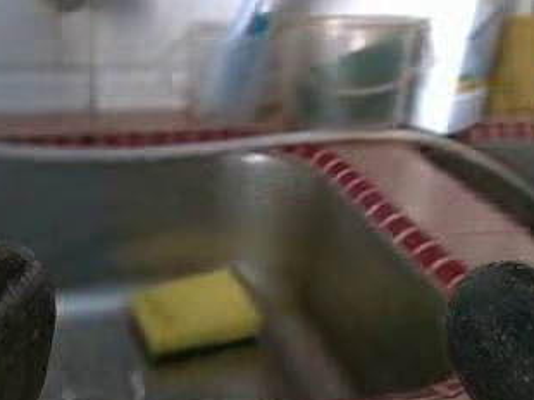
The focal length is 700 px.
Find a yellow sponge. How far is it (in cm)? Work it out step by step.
Position in the image: (197, 311)
Edges: (138, 326), (251, 300)
Apparent size = sqrt((251 - 138)^2 + (326 - 300)^2) = 116 px
True size ≈ 9.7 cm
Depth = focal length * true size / apparent size = 700 * 9.7 / 116 = 58.5 cm
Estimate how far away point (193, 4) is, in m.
0.603
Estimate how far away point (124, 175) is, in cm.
55.6
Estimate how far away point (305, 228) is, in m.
0.556
